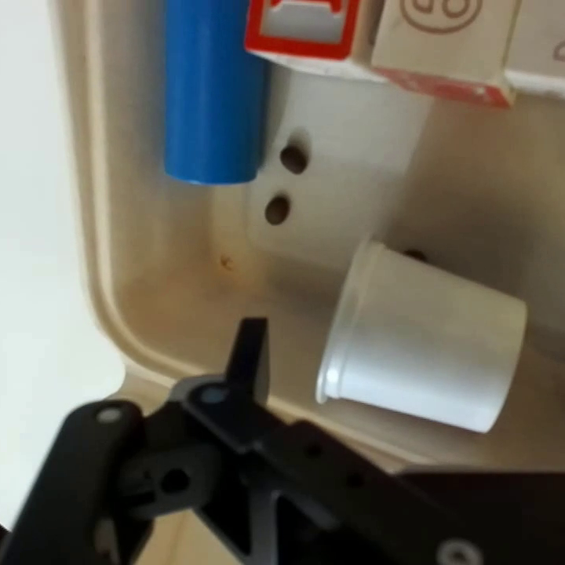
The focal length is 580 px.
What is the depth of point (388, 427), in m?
0.16
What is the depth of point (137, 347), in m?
0.20
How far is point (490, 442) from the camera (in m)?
0.16
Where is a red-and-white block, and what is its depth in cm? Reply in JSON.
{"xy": [306, 34], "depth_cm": 13.9}
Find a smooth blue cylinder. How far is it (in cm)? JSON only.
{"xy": [216, 75], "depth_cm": 16.5}
